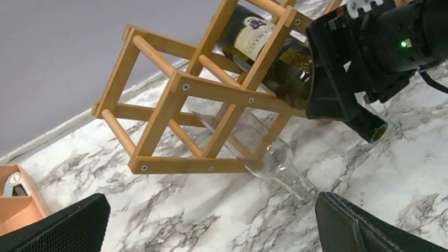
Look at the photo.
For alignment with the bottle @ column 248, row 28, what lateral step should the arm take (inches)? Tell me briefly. Best guess: 1.4 in right.
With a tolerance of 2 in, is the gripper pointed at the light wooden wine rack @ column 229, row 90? no
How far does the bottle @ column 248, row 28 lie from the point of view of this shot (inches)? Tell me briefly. Close to 19.1 in.
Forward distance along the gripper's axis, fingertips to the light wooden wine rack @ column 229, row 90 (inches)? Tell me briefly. Close to 9.4 in.
